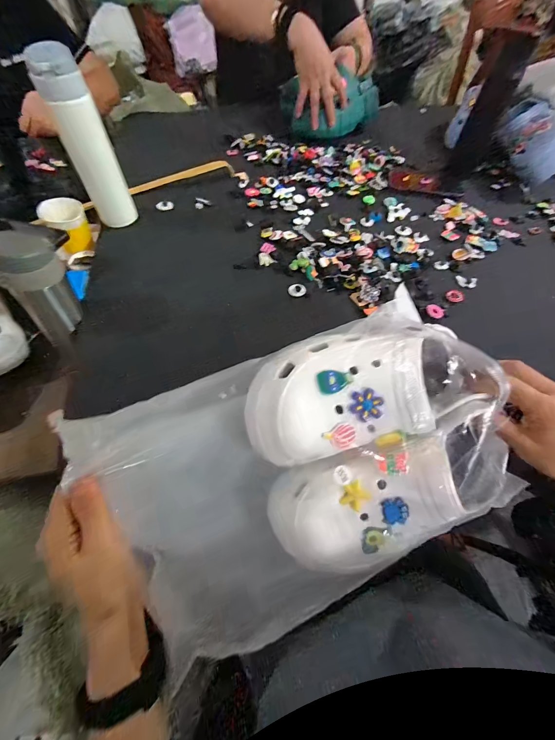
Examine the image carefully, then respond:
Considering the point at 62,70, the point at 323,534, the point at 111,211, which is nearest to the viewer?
the point at 323,534

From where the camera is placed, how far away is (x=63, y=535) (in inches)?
9.10

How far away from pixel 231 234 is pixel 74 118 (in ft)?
0.870

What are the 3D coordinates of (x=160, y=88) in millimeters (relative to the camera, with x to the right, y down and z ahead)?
(-492, -1188, 1267)

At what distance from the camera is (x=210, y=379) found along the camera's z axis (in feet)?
0.995

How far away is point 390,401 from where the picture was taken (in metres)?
0.257

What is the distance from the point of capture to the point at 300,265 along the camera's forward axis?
516 mm

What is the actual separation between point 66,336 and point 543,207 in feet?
3.136

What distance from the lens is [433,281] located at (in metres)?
0.516

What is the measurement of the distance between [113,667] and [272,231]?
0.604m

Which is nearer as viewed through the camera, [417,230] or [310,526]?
[310,526]

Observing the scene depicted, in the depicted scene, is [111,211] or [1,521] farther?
[111,211]

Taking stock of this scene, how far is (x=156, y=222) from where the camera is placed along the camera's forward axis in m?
0.591

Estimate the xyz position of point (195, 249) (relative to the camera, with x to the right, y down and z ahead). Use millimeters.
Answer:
(-149, -218, 545)

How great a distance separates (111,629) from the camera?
0.770 feet

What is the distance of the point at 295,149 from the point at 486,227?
0.460 meters

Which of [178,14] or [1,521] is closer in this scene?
[1,521]

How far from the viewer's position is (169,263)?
0.523 m

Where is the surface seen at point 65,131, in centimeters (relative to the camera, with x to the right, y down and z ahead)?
(-30.4, -34.2, 43.1)

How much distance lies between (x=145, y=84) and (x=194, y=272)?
4.306ft

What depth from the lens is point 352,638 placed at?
1.119 feet

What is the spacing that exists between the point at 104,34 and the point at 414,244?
2603 millimetres

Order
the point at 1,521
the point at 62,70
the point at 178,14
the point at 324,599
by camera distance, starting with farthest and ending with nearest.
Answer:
the point at 178,14, the point at 1,521, the point at 62,70, the point at 324,599
